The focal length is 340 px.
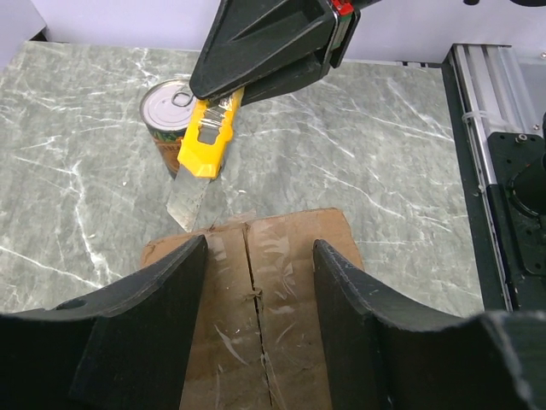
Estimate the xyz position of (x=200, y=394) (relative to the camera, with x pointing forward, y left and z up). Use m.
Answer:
(0.129, 0.028, -0.073)

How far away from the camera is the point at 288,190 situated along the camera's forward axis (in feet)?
1.39

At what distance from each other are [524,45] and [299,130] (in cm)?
41.1

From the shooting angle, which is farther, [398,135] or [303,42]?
[398,135]

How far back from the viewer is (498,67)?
20.56 inches

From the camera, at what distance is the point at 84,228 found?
40.1 cm

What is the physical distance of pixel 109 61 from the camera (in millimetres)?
543

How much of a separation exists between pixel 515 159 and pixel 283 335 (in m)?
0.44

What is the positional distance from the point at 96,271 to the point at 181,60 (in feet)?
1.17

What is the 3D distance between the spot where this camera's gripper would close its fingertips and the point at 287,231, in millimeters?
17

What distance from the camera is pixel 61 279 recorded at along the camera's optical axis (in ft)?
1.22

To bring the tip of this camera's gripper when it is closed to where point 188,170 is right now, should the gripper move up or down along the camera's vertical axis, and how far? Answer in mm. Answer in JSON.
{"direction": "up", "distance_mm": 37}

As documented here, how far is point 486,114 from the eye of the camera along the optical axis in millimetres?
475

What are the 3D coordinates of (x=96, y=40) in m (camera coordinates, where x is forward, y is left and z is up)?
(0.607, 0.322, 0.306)

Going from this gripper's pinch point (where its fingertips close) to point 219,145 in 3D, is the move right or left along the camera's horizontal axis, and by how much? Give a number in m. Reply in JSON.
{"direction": "left", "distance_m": 0.021}

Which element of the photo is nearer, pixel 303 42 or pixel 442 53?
pixel 303 42

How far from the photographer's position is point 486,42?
542 millimetres

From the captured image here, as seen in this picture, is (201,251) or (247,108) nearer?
(201,251)

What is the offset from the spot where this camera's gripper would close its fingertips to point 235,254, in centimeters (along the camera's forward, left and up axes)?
(0.4, 1.1, -0.4)

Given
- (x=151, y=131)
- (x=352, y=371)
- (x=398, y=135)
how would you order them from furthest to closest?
(x=398, y=135)
(x=151, y=131)
(x=352, y=371)

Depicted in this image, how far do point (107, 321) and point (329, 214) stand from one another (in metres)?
0.12

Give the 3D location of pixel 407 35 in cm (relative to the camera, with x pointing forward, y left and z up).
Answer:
(54.4, -22.3, 28.2)

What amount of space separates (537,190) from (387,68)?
28.0 centimetres

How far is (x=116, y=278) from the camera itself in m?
0.37

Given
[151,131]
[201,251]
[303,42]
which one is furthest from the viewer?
[151,131]

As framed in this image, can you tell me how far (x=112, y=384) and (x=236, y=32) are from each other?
0.17 meters

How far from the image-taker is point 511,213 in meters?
0.39
